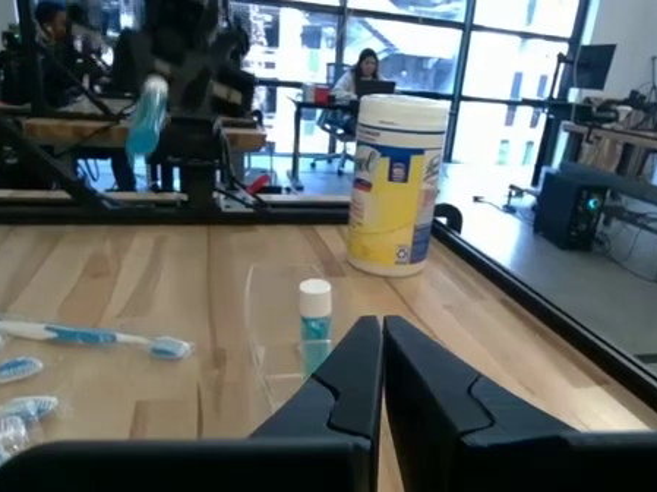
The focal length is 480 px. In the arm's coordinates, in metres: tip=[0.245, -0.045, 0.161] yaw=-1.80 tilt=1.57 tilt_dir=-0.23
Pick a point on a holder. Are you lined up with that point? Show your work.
Holder: pixel (309, 349)
Where the gripper would land if it went straight down: below the picture
Offset right in the picture: about -0.028 m
Offset up in the picture: about 0.210 m
Picture right, in the arm's axes = (cos(yaw), sin(yaw)) = (cos(-1.80), sin(-1.80)) = (-0.227, -0.974)
Picture up, in the arm's axes = (-sin(yaw), cos(yaw)) = (0.974, -0.227)
Move = offset right * picture right + offset up * picture up = -0.028 * (-0.227, -0.974) + 0.210 * (0.974, -0.227) = (0.211, -0.020) m
New position = tip + move = (0.245, -0.045) + (0.211, -0.020) = (0.456, -0.065) m
Length of the move = sqrt(0.211^2 + (-0.020)^2) = 0.212 m
Lined up (within 0.02 m)? 0.212 >= 0.02, so no
